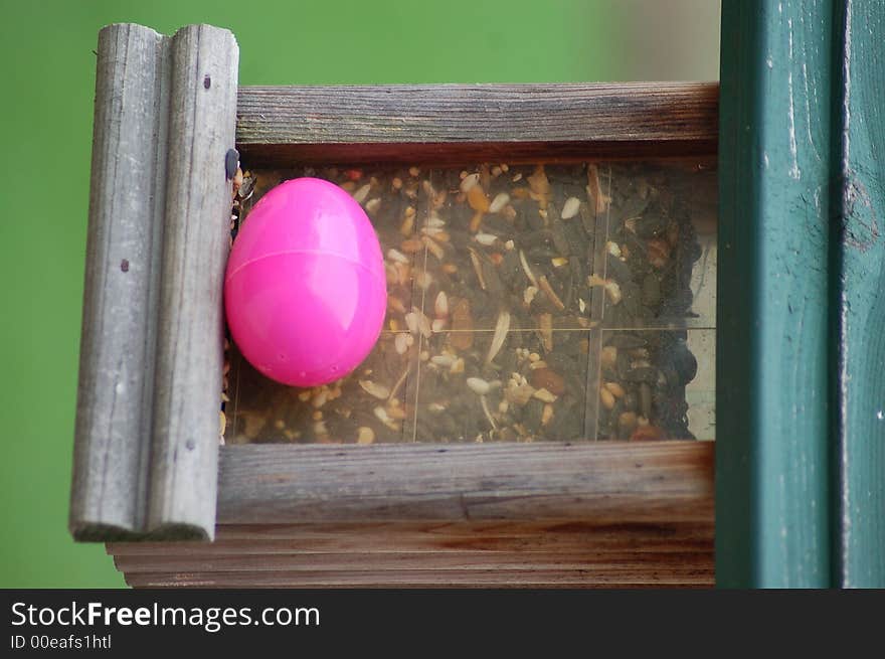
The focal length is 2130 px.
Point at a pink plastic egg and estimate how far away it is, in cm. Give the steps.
Pixel: (305, 285)
Opposite edges: (303, 385), (309, 178)
Span in the image = sqrt((309 - 303)^2 + (385 - 178)^2) = 207 px
Physical span ≈ 5.9 cm
Distance = focal length * physical span / span in the image = 2130 * 5.9 / 207 = 60.7 cm
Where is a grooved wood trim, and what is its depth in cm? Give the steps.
Pixel: (154, 286)
Opposite edges: (138, 535), (182, 28)
Span in the image = sqrt((182 - 138)^2 + (535 - 28)^2) = 509 px
Physical span ≈ 14.5 cm
Distance = focal length * physical span / span in the image = 2130 * 14.5 / 509 = 60.7 cm
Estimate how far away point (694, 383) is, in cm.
62.0
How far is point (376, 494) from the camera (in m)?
0.593
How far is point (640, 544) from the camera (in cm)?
60.9
